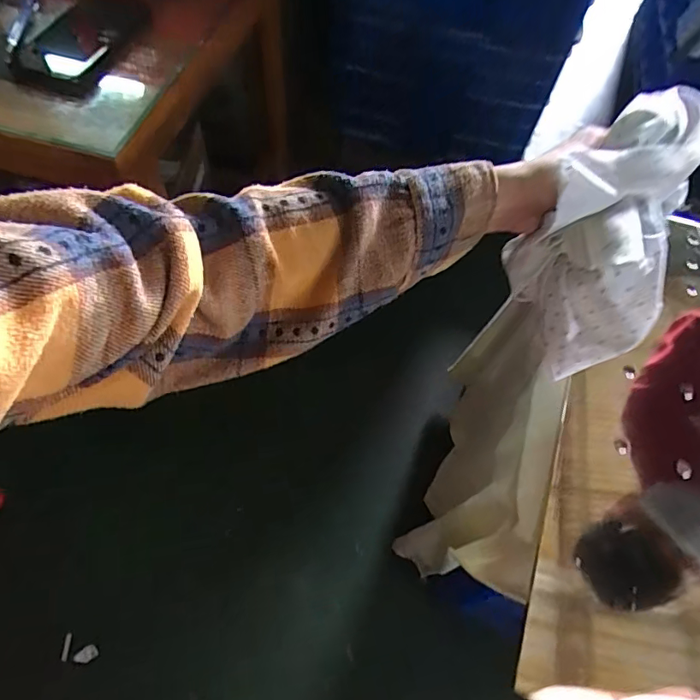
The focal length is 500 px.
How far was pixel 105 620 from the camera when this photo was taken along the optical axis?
0.674 metres

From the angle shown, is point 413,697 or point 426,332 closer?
point 413,697

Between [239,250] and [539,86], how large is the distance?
744 mm

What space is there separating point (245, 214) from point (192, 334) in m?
0.084

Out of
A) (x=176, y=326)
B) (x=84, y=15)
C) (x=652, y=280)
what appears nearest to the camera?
(x=176, y=326)

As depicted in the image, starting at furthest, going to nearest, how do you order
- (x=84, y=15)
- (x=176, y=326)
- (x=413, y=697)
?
1. (x=84, y=15)
2. (x=413, y=697)
3. (x=176, y=326)

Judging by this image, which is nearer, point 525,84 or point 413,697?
point 413,697

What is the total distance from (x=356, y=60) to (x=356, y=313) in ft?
2.385

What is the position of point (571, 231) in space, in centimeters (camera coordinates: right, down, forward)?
(16.4, -8.8, 37.5)

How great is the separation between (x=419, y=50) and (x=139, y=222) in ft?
2.404

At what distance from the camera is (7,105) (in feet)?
1.561

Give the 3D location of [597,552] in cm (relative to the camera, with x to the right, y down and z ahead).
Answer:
(43.7, 35.8, 90.0)

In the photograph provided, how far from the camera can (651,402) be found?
3.255ft

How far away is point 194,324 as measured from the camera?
31.6 centimetres

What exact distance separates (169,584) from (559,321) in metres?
0.642

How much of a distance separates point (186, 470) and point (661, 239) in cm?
68.3

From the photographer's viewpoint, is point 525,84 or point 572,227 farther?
point 525,84

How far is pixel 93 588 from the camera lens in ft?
2.262

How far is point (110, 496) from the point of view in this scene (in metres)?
0.739

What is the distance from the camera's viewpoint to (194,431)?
0.773m

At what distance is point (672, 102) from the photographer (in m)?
0.401

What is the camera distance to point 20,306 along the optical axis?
0.694 ft

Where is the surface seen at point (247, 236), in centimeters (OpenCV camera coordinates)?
(-6.5, -7.2, 31.2)
